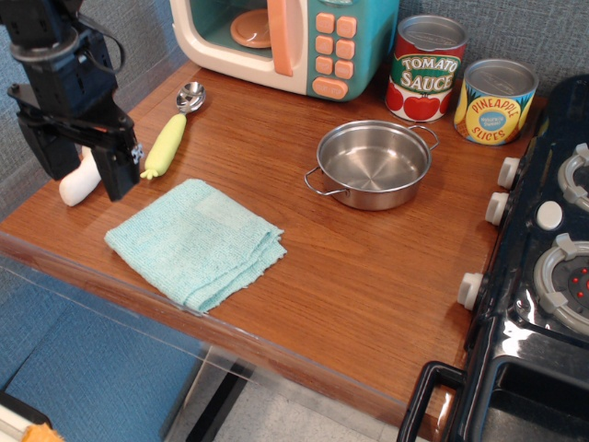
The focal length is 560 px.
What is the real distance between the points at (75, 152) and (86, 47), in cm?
10.2
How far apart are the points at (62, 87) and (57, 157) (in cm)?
8.3
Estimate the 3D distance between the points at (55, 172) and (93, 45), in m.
0.11
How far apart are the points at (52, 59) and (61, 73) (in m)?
0.01
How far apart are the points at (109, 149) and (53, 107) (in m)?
0.04
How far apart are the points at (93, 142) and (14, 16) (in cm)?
9.1
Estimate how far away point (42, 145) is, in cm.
39.4
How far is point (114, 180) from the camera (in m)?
0.38
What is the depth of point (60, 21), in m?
0.33
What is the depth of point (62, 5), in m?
0.32
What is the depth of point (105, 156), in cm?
36.3
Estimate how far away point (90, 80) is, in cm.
36.2
